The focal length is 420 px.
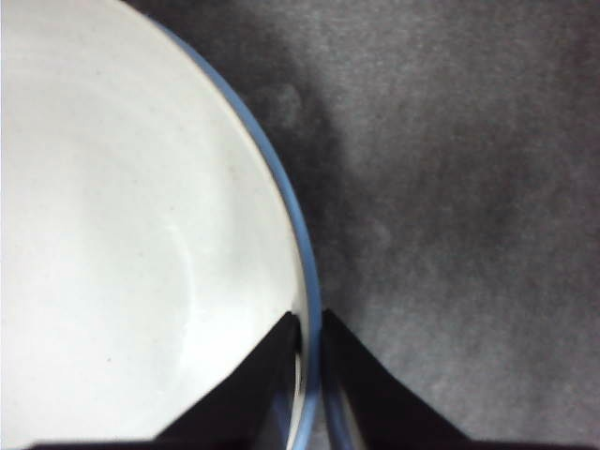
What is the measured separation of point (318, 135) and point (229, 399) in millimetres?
86

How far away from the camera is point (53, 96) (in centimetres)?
14.2

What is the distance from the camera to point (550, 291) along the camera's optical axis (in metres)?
0.12

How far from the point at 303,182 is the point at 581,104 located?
83 millimetres

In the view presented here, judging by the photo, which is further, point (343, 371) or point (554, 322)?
point (554, 322)

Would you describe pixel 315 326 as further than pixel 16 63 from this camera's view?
No

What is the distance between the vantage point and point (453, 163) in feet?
0.42

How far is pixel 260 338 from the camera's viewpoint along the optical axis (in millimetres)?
137

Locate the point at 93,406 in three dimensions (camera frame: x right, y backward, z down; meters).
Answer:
(-0.078, -0.155, 0.067)

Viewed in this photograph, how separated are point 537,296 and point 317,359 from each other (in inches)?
2.68

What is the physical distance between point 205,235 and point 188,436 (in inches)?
3.09

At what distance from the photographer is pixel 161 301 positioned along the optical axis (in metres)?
0.15

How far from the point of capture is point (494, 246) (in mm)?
127

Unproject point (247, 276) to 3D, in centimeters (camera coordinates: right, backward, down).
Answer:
(-1.9, -13.5, 1.7)

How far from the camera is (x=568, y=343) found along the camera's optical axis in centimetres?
12.5

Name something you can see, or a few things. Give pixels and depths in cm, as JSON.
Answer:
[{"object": "white plate", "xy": [123, 235], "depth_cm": 14.6}]

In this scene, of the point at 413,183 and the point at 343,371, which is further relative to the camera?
the point at 413,183

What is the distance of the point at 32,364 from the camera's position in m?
0.16
